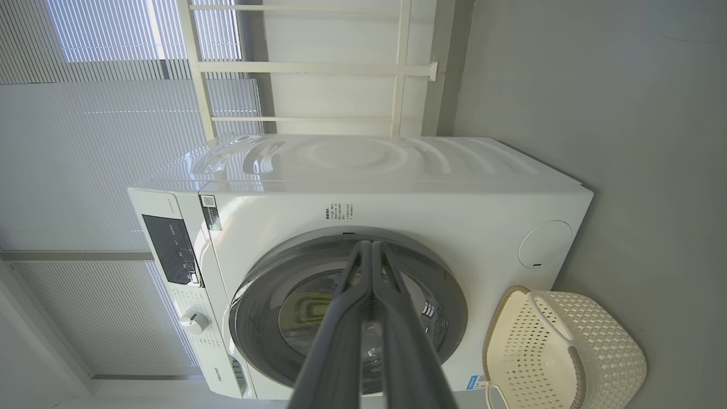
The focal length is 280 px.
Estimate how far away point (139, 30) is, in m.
1.079
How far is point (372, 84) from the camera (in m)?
1.115
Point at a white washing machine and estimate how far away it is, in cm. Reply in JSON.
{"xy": [397, 170], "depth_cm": 53.4}
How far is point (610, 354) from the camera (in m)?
0.382
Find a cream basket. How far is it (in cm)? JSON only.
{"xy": [602, 346], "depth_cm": 38.9}
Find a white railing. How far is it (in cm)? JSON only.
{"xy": [306, 68], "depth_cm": 99.7}
